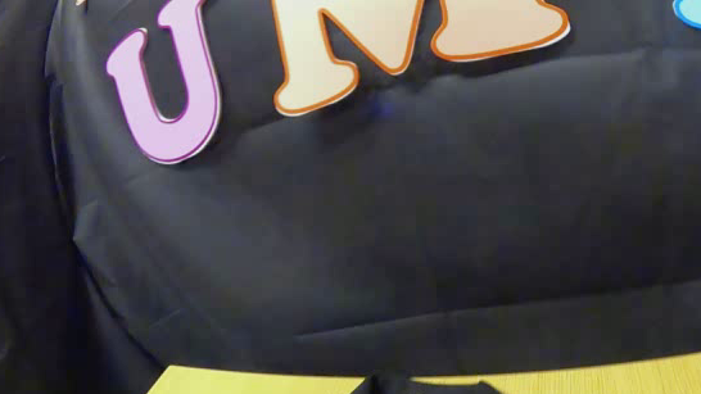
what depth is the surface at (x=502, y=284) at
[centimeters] 52.3 cm
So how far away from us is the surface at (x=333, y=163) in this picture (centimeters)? 56.1 cm
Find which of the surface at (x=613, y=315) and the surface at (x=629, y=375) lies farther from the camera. the surface at (x=613, y=315)
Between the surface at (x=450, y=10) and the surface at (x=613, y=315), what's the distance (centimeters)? 49.8 cm
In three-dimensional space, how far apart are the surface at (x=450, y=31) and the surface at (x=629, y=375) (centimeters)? 46.0 cm
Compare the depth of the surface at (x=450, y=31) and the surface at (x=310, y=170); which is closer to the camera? the surface at (x=450, y=31)
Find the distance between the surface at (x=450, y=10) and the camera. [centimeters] 44.1 cm
